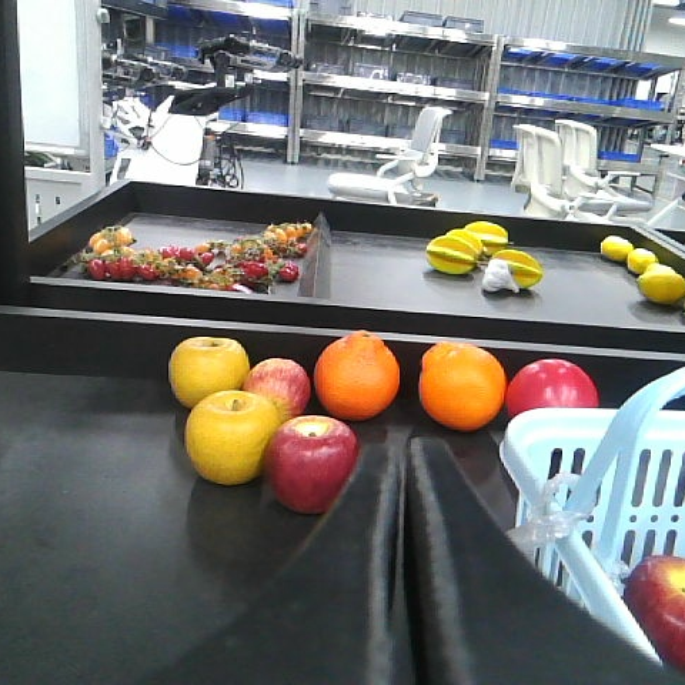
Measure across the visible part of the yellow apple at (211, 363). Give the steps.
True size ≈ 7.8 cm
Edges: (170, 380), (244, 351)
Size in the image = sqrt((244 - 170)^2 + (380 - 351)^2) = 79 px
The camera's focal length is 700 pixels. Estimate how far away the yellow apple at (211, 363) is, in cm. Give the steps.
Depth = focal length * true size / size in the image = 700 * 7.8 / 79 = 69.1 cm
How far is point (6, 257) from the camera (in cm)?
80.3
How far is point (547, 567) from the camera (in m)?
0.406
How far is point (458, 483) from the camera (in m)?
0.105
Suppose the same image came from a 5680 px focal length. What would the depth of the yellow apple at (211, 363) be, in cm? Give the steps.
Depth = focal length * true size / size in the image = 5680 * 7.8 / 79 = 560.8 cm
